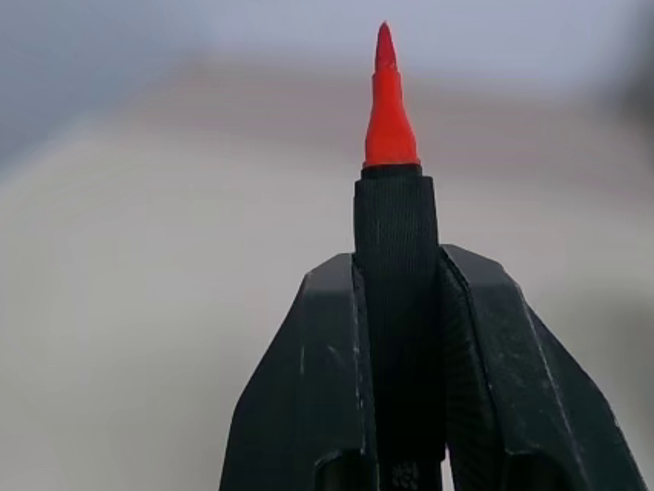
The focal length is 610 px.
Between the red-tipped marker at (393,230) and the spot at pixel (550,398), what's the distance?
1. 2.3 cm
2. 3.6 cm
2. 3.6 cm

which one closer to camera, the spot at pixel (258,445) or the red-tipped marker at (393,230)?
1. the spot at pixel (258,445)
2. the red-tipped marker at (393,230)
1. the spot at pixel (258,445)

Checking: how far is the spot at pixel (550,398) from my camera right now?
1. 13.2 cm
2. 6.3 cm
2. 6.3 cm

